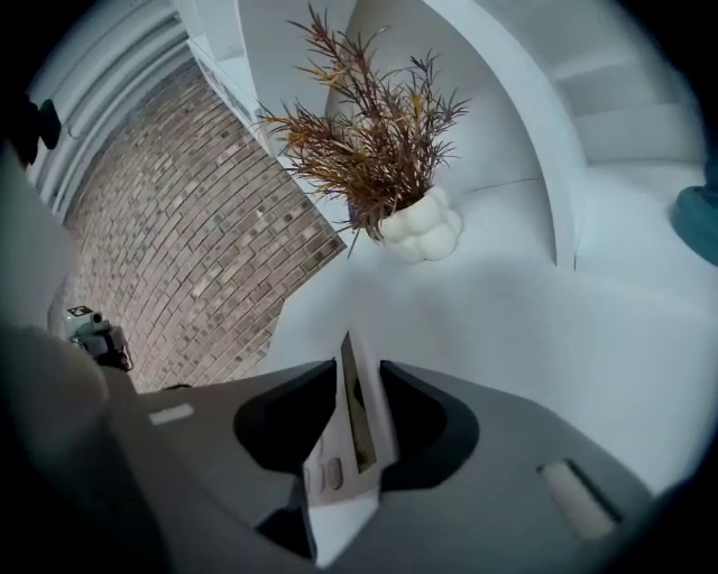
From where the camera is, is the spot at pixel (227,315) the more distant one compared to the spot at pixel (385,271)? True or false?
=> True.
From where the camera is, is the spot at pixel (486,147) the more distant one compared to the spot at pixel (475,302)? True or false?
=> True.
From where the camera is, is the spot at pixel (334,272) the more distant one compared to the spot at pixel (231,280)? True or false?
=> False.
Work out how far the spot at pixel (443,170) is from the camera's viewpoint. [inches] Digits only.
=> 12.2
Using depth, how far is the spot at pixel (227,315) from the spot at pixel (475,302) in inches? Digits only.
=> 39.6
